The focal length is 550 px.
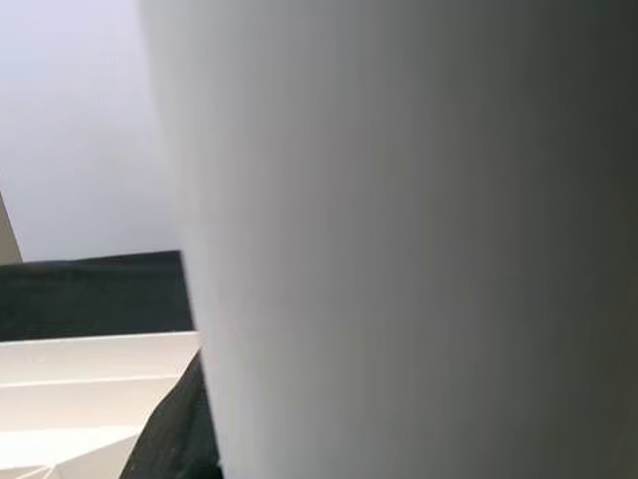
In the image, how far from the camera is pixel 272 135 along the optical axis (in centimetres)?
4.8

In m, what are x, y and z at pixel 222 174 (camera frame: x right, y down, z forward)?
(-0.009, -0.006, 0.053)

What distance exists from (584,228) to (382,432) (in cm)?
2.7

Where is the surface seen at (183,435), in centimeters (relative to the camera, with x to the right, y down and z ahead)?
(-1.6, 2.4, 6.7)

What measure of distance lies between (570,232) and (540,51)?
15 mm

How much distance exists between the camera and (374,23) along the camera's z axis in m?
0.042

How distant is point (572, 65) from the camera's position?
0.131ft

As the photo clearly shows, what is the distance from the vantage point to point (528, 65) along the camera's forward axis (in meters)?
0.040

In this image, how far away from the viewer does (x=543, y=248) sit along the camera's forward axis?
4.5 cm

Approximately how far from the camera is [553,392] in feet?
0.164

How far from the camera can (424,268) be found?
0.047 metres

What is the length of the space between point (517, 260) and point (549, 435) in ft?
0.064

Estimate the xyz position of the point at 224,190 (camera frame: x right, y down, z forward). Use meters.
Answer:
(-0.009, -0.005, 0.054)

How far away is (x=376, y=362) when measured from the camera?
0.168ft

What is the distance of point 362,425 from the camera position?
0.054 metres
